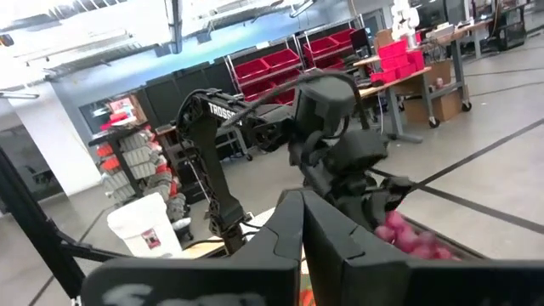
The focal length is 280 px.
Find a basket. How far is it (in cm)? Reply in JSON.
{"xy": [284, 59], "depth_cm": 459.5}
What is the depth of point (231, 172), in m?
4.37
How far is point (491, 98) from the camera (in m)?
3.49
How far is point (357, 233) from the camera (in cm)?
6.9
